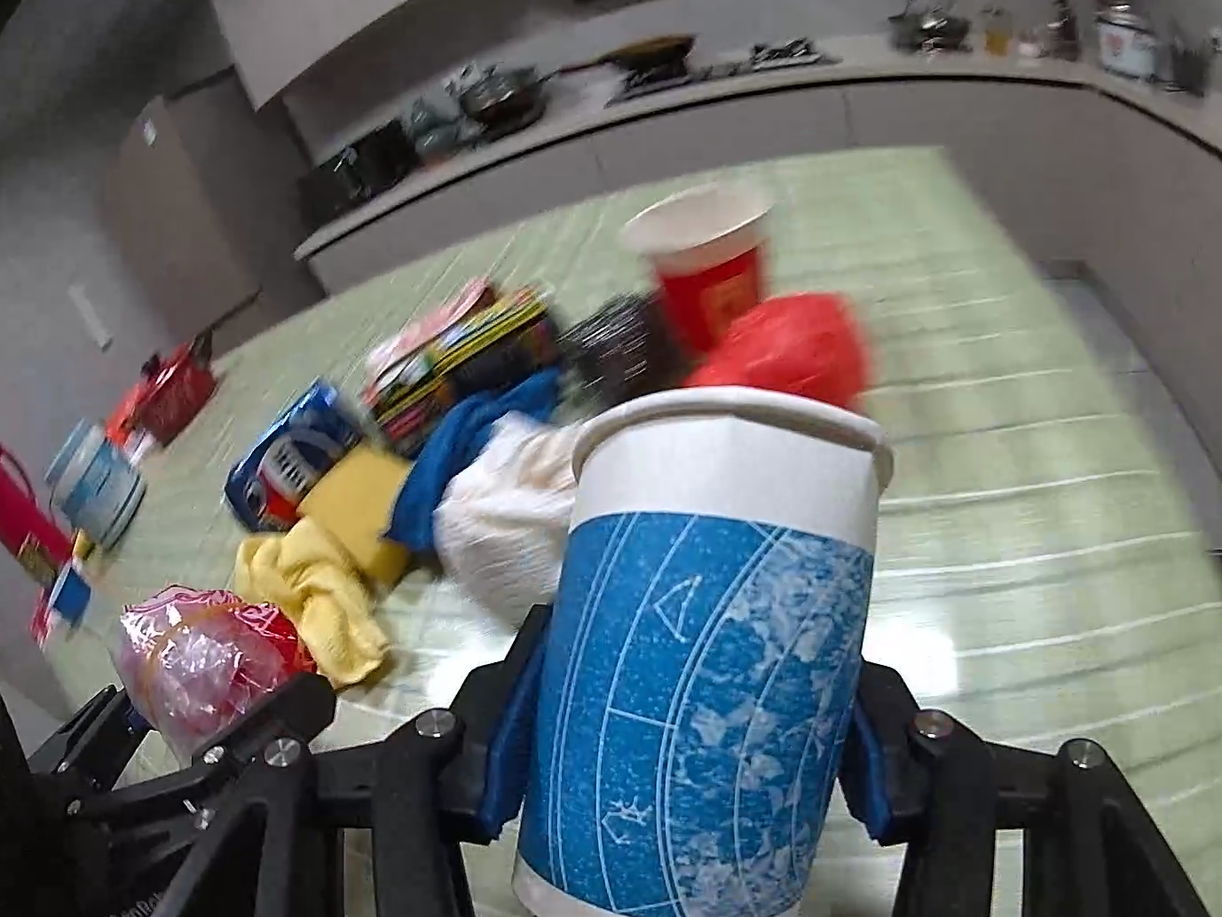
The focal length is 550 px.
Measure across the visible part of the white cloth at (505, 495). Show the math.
Actual size ≈ 8.5 cm
Opposite edges: (483, 610), (522, 415)
Size in pixels = √((522 − 483)² + (610 − 415)²) = 199 px
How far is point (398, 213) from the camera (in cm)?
167.8
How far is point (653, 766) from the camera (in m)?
0.069
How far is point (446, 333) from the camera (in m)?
0.313
